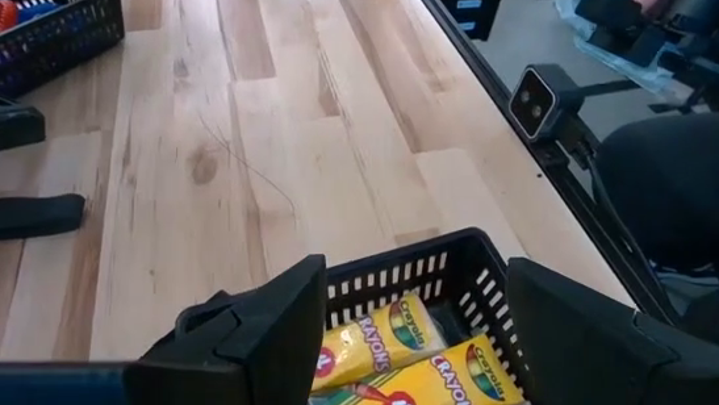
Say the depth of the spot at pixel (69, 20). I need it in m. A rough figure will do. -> 0.36 metres.
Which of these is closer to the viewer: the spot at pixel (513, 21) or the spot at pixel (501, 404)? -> The spot at pixel (501, 404).
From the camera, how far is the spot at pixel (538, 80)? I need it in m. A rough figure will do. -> 0.32 metres.
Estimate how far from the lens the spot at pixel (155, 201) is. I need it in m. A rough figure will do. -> 0.30 metres.
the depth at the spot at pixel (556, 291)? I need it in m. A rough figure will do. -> 0.08 metres.
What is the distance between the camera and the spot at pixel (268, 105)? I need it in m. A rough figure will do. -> 0.36 metres.
